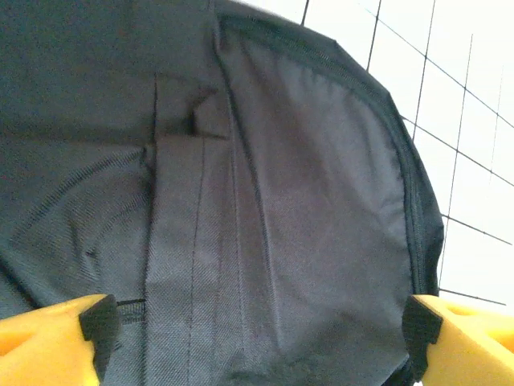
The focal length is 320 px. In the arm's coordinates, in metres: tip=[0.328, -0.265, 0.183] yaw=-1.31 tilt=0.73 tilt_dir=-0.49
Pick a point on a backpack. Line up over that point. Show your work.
Backpack: pixel (207, 168)
Spot straight below the gripper: (172, 266)
Gap right in the picture ≈ 0.020 m
Gap up in the picture ≈ 0.054 m
Picture right, in the arm's axes = (cos(yaw), sin(yaw)) = (cos(-1.31), sin(-1.31)) = (0.258, -0.966)
Picture up, in the arm's axes = (-sin(yaw), cos(yaw)) = (0.966, 0.258)
Move = gap right × picture right + gap up × picture up = 0.020 × (0.258, -0.966) + 0.054 × (0.966, 0.258) = (0.057, -0.005) m
New position = tip + move = (0.328, -0.265) + (0.057, -0.005) = (0.385, -0.270) m
Distance to move = √(0.057² + (-0.005)²) = 0.057 m
Already lined up (within 0.02 m)? 0.057 ≥ 0.02, so no
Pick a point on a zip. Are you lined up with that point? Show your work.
Zip: pixel (255, 28)
Spot straight below the gripper: (172, 266)
Gap right in the picture ≈ 0.051 m
Gap up in the picture ≈ 0.145 m
Picture right, in the arm's axes = (cos(yaw), sin(yaw)) = (cos(-1.31), sin(-1.31)) = (0.258, -0.966)
Picture up, in the arm's axes = (-sin(yaw), cos(yaw)) = (0.966, 0.258)
Move = gap right × picture right + gap up × picture up = 0.051 × (0.258, -0.966) + 0.145 × (0.966, 0.258) = (0.153, -0.012) m
New position = tip + move = (0.328, -0.265) + (0.153, -0.012) = (0.481, -0.277) m
Distance to move = √(0.153² + (-0.012)²) = 0.153 m
Lined up (within 0.02 m)? 0.153 ≥ 0.02, so no
